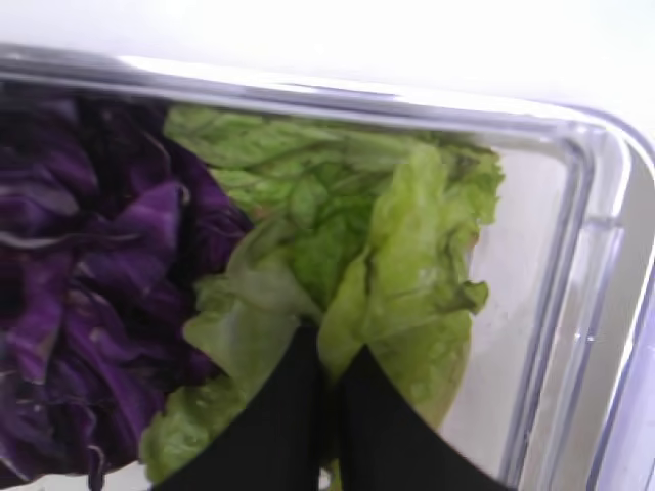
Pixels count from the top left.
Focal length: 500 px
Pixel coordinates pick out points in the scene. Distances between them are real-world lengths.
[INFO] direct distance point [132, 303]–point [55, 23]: 8.5 centimetres.
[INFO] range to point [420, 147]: 13.1 centimetres.
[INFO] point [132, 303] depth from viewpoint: 14.3 centimetres.
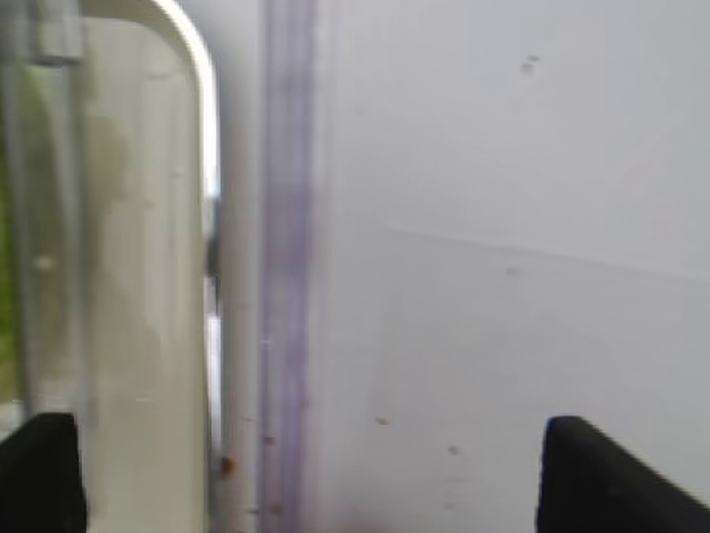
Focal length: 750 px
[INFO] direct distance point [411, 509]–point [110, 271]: 11.6 centimetres.
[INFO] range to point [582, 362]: 22.3 centimetres.
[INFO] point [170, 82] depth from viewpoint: 20.4 centimetres.
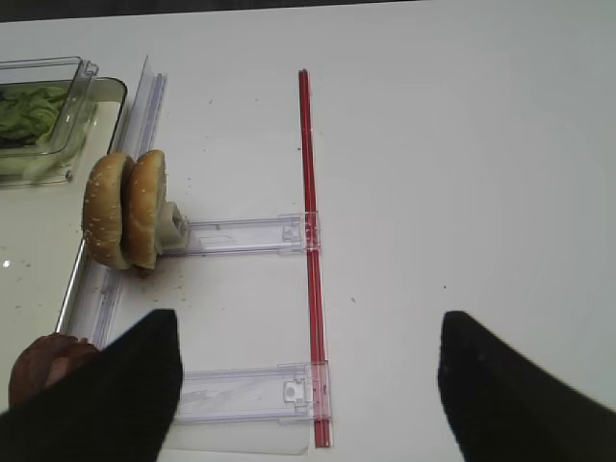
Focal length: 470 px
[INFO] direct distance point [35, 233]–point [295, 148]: 24.6 centimetres.
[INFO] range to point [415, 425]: 31.2 centimetres.
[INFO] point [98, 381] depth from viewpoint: 8.3 centimetres.
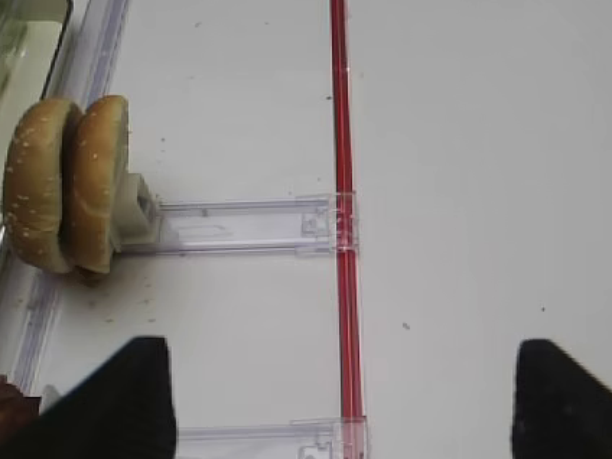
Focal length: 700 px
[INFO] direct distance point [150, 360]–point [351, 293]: 27.8 centimetres.
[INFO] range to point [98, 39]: 51.1 centimetres.
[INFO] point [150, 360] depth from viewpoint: 10.9 centimetres.
